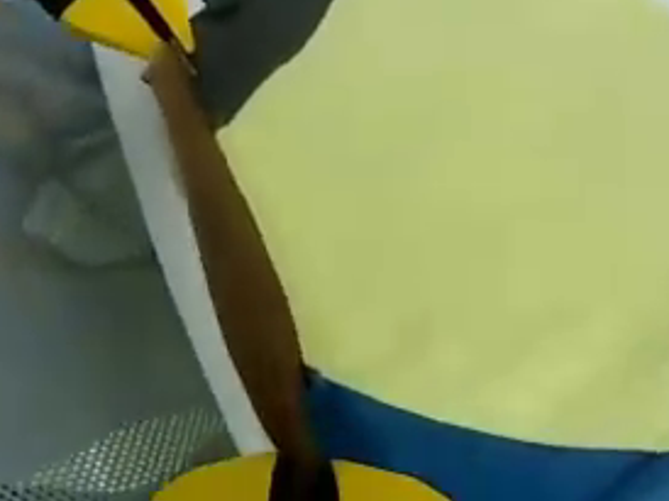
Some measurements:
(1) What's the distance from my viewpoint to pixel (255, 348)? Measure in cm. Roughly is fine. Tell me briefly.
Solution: Pixel (255, 348) has a depth from the camera of 14 cm.
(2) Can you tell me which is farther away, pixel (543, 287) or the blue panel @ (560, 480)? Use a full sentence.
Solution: Checking pixel (543, 287) against the blue panel @ (560, 480), the farther from the camera turns out to be pixel (543, 287).
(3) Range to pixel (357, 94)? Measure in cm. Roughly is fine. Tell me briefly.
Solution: Measured from the camera, pixel (357, 94) is 23 cm away.
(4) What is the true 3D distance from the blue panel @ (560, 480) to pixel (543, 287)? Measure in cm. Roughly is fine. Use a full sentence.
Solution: Pixel (543, 287) lies at a distance from the blue panel @ (560, 480) of about 7 cm.
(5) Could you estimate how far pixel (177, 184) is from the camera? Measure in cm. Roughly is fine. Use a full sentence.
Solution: The estimated depth of pixel (177, 184) from the camera is 24 cm.
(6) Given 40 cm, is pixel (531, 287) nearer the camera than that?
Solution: yep
